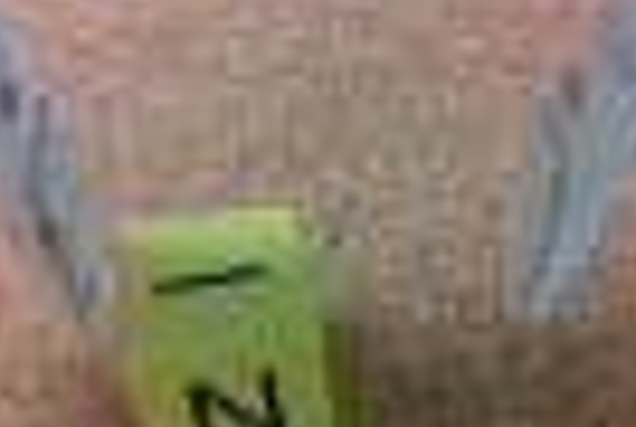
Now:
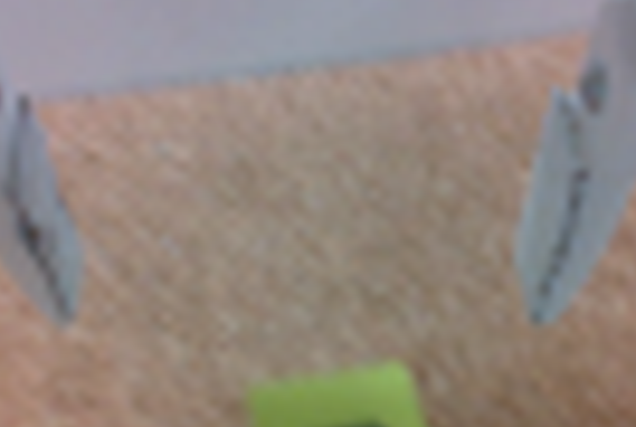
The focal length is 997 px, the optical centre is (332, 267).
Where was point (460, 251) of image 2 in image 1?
[387, 112]
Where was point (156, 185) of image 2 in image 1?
[70, 47]
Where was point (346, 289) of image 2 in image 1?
[261, 150]
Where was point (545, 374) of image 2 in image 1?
[465, 234]
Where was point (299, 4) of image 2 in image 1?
out of view
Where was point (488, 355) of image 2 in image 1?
[406, 216]
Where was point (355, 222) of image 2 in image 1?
[278, 84]
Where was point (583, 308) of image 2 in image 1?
[513, 168]
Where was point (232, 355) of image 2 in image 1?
[131, 216]
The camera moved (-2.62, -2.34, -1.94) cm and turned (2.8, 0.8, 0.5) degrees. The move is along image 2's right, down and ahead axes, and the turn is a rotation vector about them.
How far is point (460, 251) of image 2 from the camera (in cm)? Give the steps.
In image 1: (387, 112)
Lens distortion: small
With the camera's turn undone = (387, 112) rotated by (-2.8, -0.8, -0.5) degrees = (372, 161)
Shift in y = 161 - 251 = -90 px
Pixels from centre = 161 - 267 = -106 px
Depth = (focal length * move down - pixels from centre * move ahead) / shift = (997 * (-2.34) - (-106) * (-1.94)) / (-90) = (-2332.98 - 205.64) / (-90) = -2538.62 / (-90) = 28.2 cm
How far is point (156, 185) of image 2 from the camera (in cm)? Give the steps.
In image 1: (70, 47)
Lens distortion: small
With the camera's turn undone = (70, 47) rotated by (-2.8, -0.8, -0.5) degrees = (56, 99)
Shift in x = 56 - 156 = -100 px
Pixels from centre = 56 - 332 = -276 px
Depth = (focal length * move right - pixels from centre * move ahead) / shift = (997 * (-2.62) - (-276) * (-1.94)) / (-100) = (-2612.14 - 535.44) / (-100) = -3147.58 / (-100) = 31.5 cm
